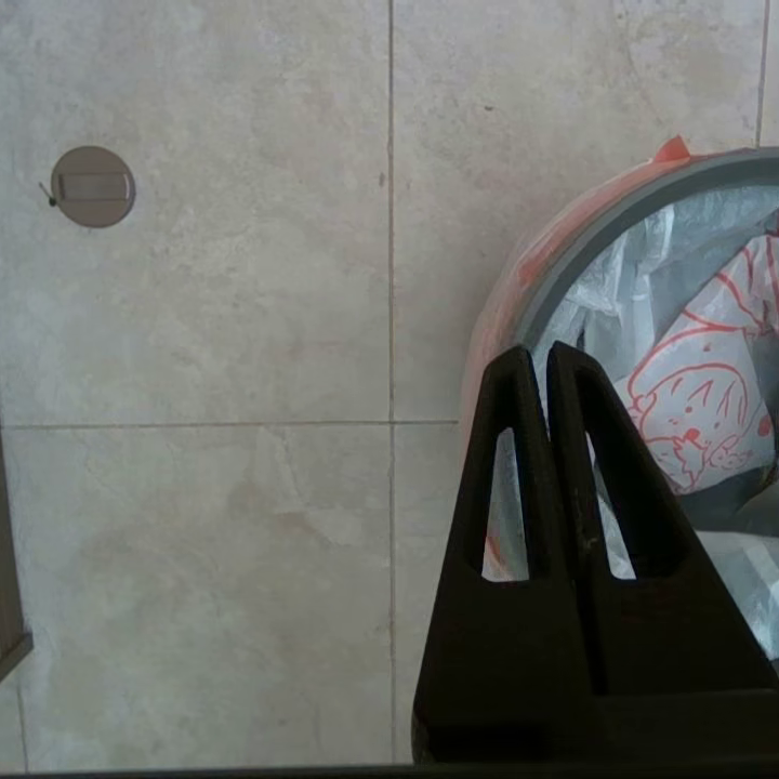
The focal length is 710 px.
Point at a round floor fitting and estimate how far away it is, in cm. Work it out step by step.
Pixel: (94, 187)
Opposite edges: (69, 218), (117, 155)
Size in the image = √((117 - 69)² + (218 - 155)²) = 79 px
Real size ≈ 6.0 cm
Depth = focal length × real size / size in the image = 710 × 6.0 / 79 = 53.9 cm
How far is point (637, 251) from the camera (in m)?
0.318
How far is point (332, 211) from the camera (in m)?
0.563
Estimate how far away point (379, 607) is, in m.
0.616
